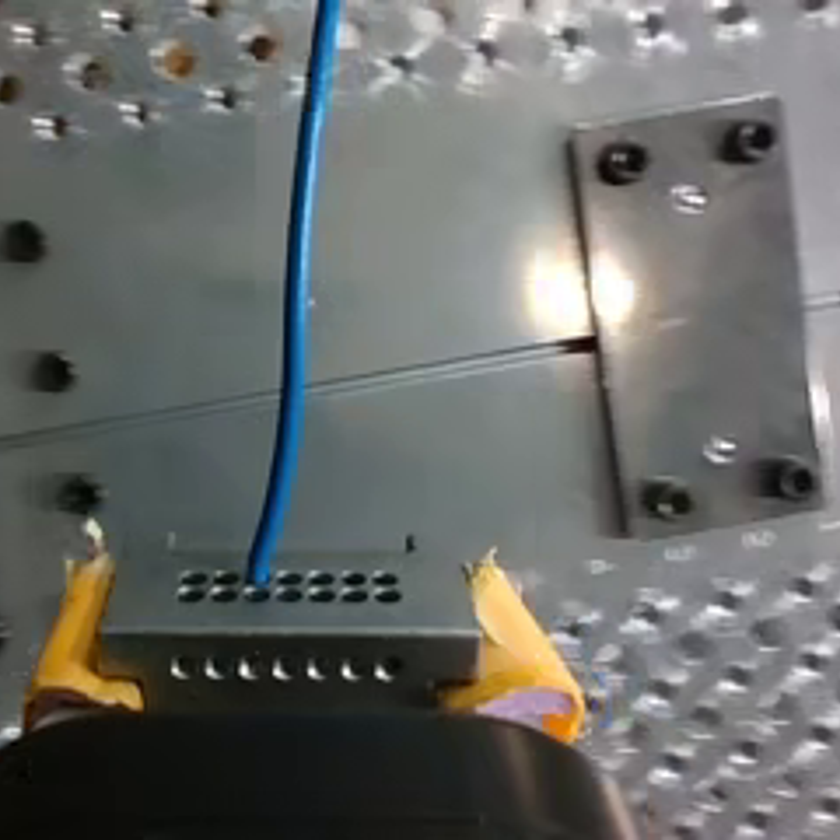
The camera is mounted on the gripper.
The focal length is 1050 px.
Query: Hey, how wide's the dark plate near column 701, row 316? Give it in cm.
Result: 5.1
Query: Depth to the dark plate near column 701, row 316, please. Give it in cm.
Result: 25.2
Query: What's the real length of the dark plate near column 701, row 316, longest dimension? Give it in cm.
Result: 10.0
